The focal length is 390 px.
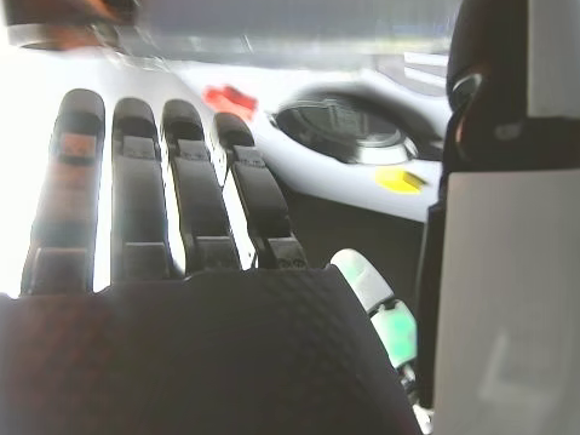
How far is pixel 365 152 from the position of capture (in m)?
0.434

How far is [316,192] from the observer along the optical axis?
2.603 feet

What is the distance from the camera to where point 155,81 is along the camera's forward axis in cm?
47.0

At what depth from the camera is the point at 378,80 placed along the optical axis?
317mm

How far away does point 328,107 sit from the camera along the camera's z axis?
374 millimetres

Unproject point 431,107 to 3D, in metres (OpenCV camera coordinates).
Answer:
(0.120, -0.093, 0.328)

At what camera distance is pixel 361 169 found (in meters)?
0.548

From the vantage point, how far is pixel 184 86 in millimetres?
480

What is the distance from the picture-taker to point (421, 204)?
0.636 meters

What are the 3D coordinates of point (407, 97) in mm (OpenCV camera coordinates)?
(98, -100, 324)

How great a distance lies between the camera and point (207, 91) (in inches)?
18.02
